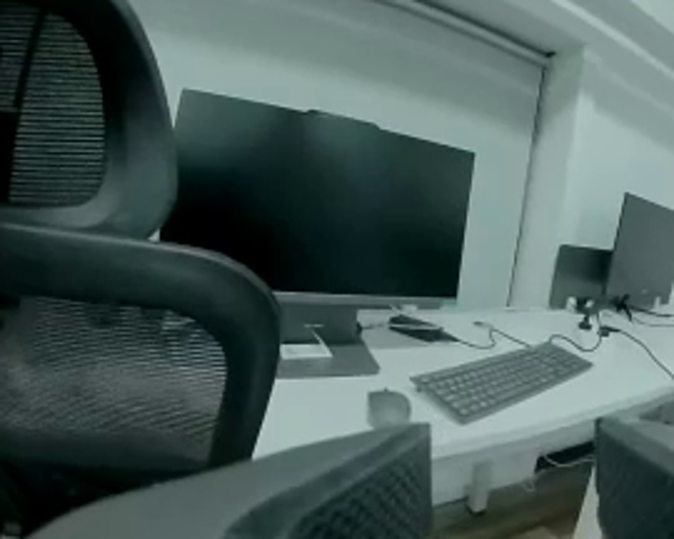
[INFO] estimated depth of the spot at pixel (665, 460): 62 mm
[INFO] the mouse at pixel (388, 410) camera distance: 523 mm
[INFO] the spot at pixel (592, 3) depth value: 1000 mm
